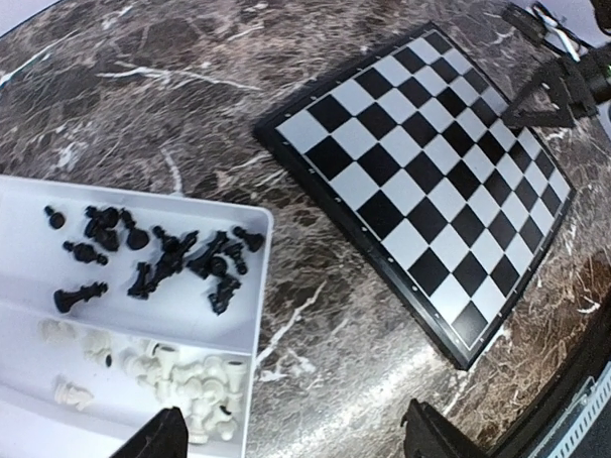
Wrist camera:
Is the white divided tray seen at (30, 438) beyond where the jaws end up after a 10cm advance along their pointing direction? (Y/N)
N.
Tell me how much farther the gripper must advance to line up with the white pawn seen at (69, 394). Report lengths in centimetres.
8.9cm.
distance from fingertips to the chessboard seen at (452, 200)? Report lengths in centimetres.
26.4cm.
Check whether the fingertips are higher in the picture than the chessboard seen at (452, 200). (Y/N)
N.
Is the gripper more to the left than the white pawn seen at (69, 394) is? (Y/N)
N.
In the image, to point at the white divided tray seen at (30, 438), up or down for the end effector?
Down.
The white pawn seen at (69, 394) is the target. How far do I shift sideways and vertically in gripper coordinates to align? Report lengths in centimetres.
17.8cm to the left and 11.4cm down.
